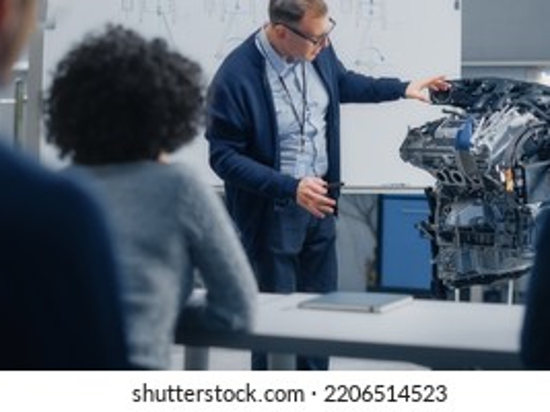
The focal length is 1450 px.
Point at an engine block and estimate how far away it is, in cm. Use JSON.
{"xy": [499, 172], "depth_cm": 490.0}
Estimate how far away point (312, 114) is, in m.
5.68
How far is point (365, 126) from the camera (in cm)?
707.5
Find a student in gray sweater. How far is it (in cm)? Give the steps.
Pixel: (149, 190)
Edge pixels: (104, 29), (202, 322)
Span in the image = √((202 - 104)² + (322 - 29)²) = 309 px
Real span ≈ 76.9 cm
Distance from the camera = focal length × real span / span in the image = 1450 × 76.9 / 309 = 360.9 cm
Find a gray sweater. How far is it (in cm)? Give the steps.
Pixel: (172, 254)
Edge pixels: (143, 161), (167, 367)
Span in the image = √((167 - 143)² + (367 - 161)²) = 207 px
Real span ≈ 50.9 cm
Distance from the camera = focal length × real span / span in the image = 1450 × 50.9 / 207 = 356.5 cm
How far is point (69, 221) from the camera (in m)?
2.57
